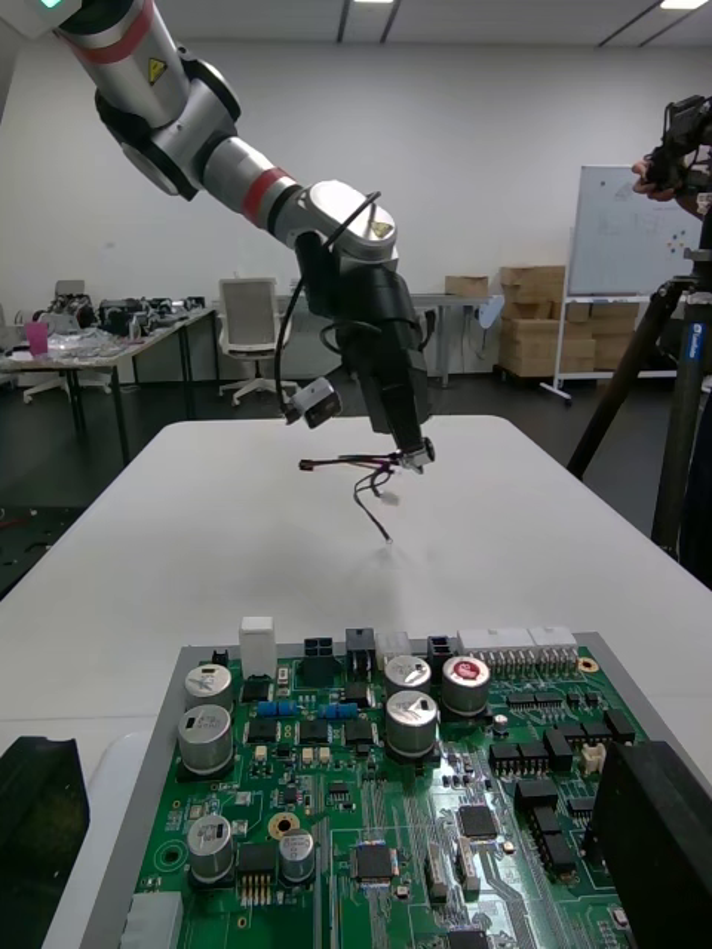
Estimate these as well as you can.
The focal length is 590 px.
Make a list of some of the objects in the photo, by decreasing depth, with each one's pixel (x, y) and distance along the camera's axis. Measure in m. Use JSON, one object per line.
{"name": "cardboard box", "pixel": [512, 310], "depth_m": 4.967}
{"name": "cardboard box", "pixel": [525, 285], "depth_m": 4.848}
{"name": "cardboard box", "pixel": [610, 349], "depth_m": 4.830}
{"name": "cardboard box", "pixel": [465, 286], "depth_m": 4.811}
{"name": "office chair", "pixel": [88, 378], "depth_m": 4.774}
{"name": "office chair", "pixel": [249, 318], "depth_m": 4.225}
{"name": "whiteboard", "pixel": [625, 242], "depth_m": 4.110}
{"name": "pink cup", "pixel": [36, 332], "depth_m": 2.374}
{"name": "black tripod", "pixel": [689, 337], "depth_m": 0.954}
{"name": "green circuit board", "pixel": [435, 853], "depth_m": 0.165}

